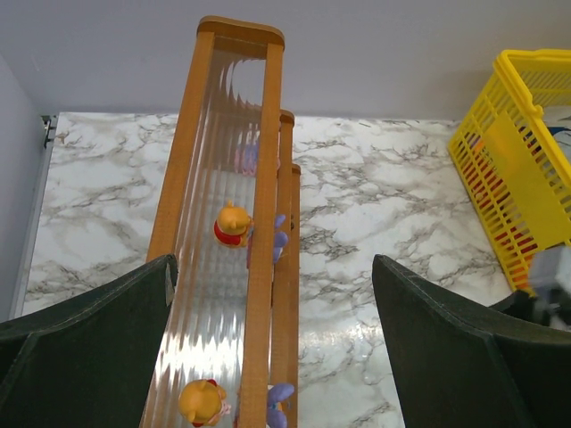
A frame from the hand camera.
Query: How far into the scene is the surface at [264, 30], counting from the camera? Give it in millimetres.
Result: 423
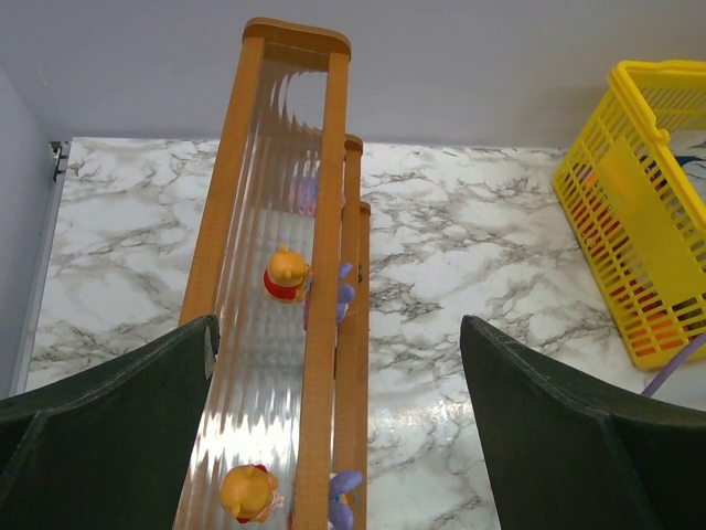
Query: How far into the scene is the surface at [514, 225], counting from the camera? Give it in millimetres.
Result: 767
